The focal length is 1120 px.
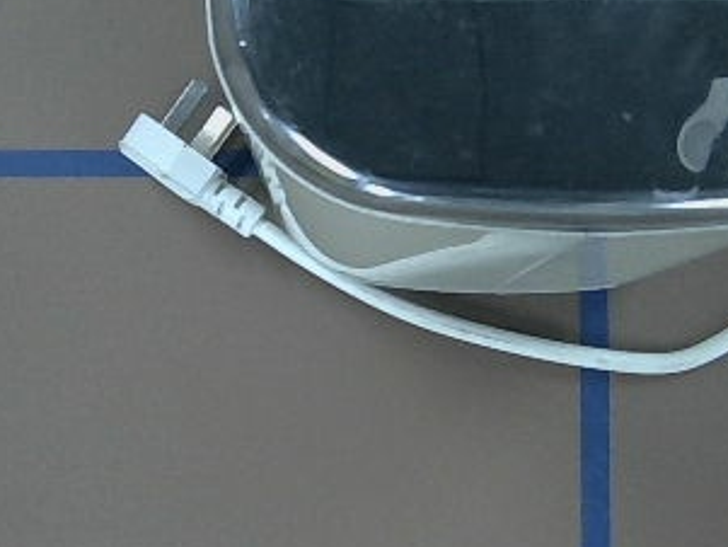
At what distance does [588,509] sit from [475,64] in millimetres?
217

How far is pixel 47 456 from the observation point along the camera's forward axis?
0.384 m

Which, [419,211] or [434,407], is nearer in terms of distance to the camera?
[419,211]

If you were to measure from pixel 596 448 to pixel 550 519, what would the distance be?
0.029 m

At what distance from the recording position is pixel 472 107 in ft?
0.704

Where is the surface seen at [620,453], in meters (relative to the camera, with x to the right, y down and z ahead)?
(0.088, 0.062, 0.389)

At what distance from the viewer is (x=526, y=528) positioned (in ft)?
1.263

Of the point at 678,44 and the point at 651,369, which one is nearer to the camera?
the point at 678,44

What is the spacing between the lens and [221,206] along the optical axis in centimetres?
37.7

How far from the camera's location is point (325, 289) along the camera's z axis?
0.392 metres

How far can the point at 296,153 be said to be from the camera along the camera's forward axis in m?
0.217

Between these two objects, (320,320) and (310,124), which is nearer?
(310,124)

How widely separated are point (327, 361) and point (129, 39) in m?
0.135

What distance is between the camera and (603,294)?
0.394m

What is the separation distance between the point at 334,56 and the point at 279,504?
8.23 inches

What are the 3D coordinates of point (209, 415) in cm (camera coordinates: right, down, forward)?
(-5.4, 4.9, 38.7)

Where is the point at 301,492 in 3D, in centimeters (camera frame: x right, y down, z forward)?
(-2.2, 7.6, 38.5)

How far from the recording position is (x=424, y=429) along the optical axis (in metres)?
0.388

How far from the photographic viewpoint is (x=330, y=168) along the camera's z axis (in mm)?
216

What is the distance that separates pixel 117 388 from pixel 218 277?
0.173ft

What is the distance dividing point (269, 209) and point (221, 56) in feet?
0.543
